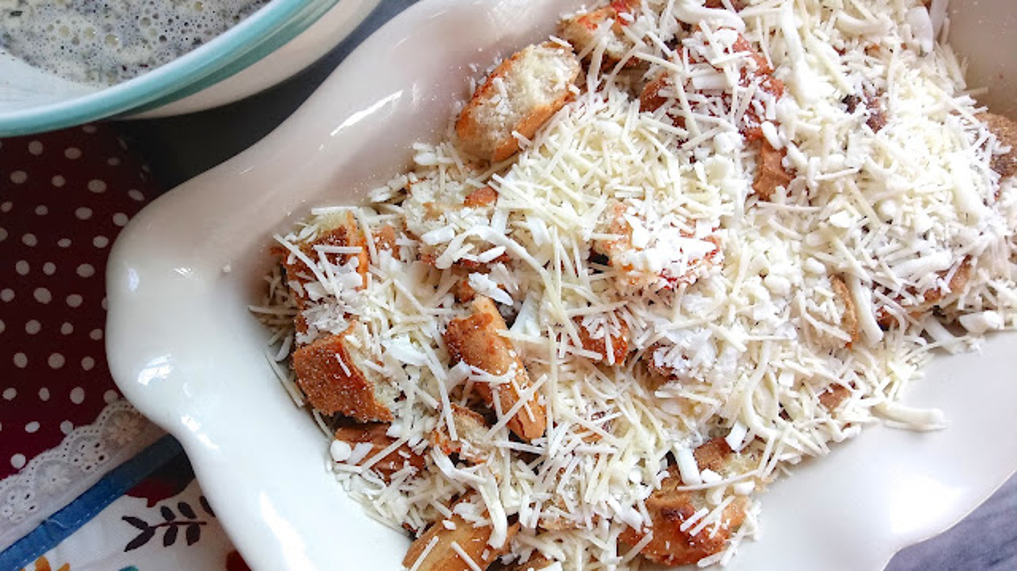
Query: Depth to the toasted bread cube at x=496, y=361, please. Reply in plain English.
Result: Its depth is about 47.6 cm.
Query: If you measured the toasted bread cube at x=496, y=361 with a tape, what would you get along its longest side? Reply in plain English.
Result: Approximately 4.2 cm.
